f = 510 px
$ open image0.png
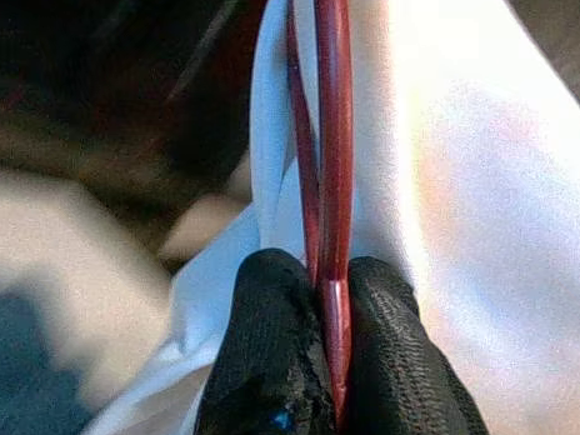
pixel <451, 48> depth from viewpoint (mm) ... 98
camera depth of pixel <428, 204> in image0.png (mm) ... 93
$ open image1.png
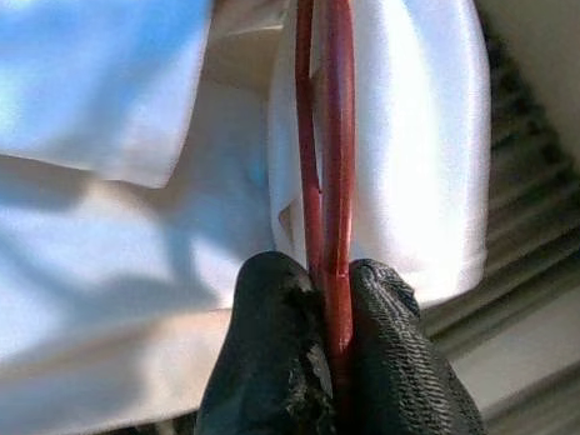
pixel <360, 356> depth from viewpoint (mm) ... 68
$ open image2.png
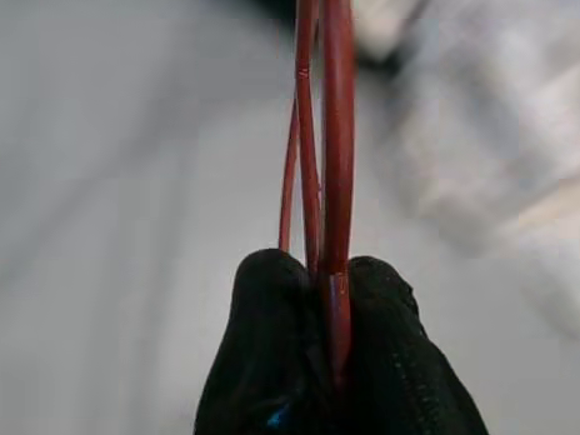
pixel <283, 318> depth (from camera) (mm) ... 70
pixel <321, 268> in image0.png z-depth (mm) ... 75
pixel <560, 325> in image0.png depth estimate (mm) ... 92
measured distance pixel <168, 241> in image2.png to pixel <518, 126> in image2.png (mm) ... 219
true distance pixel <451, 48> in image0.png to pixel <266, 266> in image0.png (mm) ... 56
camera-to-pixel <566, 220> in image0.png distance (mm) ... 94
